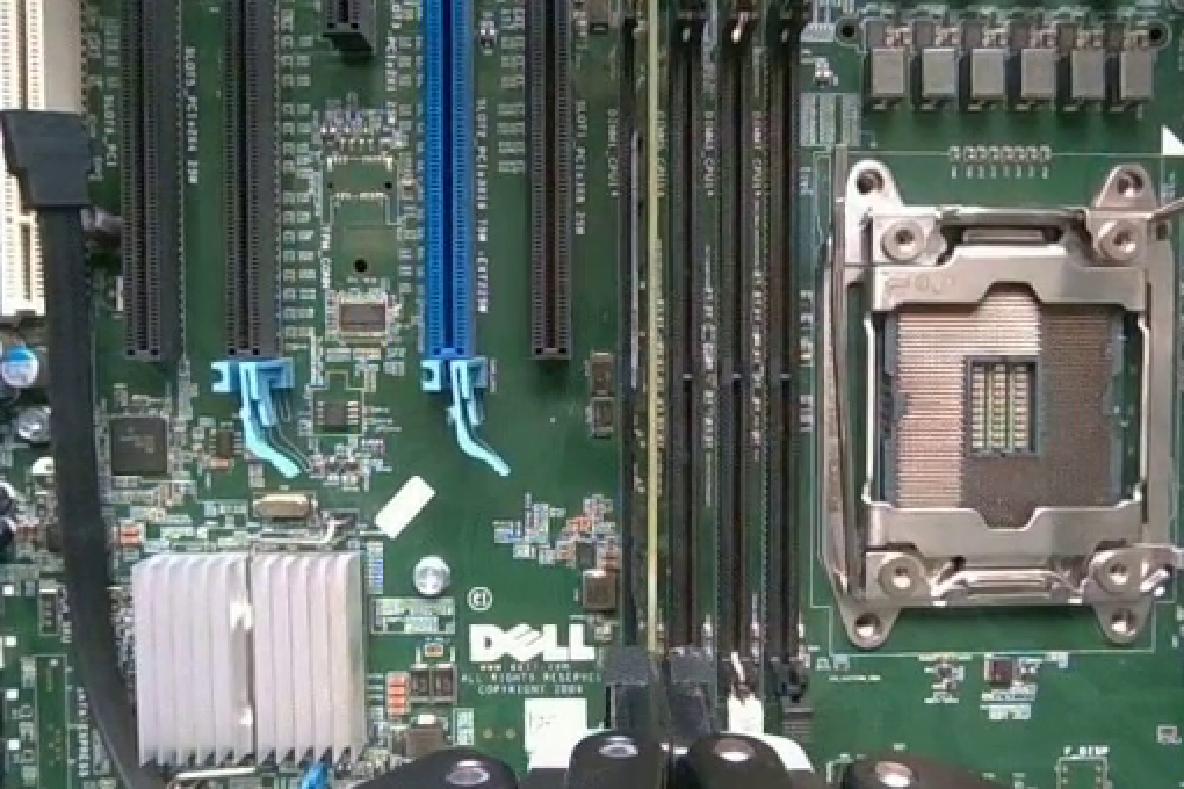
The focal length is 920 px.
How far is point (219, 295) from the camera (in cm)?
19.1
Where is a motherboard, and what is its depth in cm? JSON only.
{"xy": [630, 226], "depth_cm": 19.0}
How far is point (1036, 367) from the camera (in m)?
0.192
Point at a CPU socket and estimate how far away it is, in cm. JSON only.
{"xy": [994, 386], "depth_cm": 19.2}
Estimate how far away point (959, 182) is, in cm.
19.3
